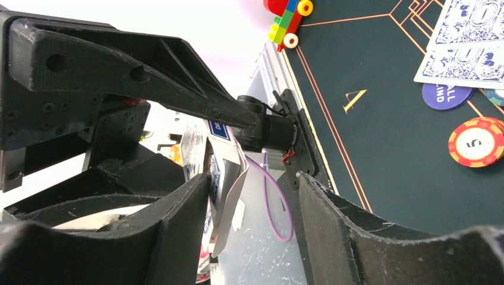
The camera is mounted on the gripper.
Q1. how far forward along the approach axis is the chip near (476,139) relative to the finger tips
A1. Looks like 0.068m.

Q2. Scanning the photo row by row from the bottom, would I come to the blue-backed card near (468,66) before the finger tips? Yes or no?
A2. No.

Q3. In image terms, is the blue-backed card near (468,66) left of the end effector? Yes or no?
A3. no

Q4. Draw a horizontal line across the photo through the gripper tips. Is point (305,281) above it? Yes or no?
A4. No.

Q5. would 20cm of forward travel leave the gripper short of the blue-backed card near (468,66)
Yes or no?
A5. no

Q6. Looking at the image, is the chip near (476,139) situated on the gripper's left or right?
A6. right

